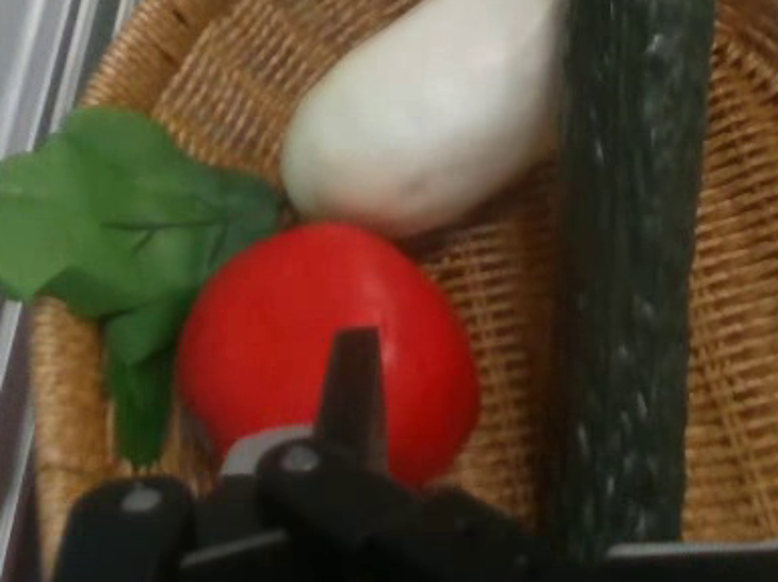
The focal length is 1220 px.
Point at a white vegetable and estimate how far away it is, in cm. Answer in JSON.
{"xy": [432, 109], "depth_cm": 33.0}
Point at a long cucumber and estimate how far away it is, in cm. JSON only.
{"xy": [639, 71], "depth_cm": 29.7}
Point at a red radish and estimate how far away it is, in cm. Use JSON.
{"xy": [305, 341], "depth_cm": 30.4}
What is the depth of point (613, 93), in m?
0.30
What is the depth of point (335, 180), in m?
0.33
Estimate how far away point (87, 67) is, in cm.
55.5
